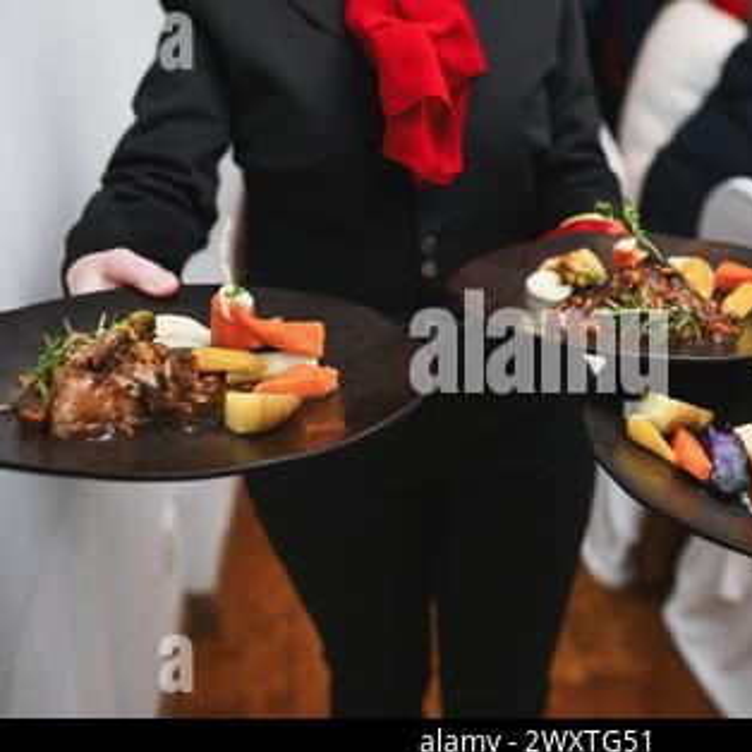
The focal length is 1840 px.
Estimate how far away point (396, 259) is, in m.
1.415
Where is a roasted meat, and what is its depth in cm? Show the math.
Location: (123, 386)
Endpoints: (25, 405), (219, 379)
Apparent span = √((219 - 25)² + (405 - 379)²) = 196 px
True span ≈ 12.3 cm
Depth = focal length × true span / apparent span = 1840 × 12.3 / 196 = 115.5 cm
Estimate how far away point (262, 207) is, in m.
1.411
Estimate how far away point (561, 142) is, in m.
1.487
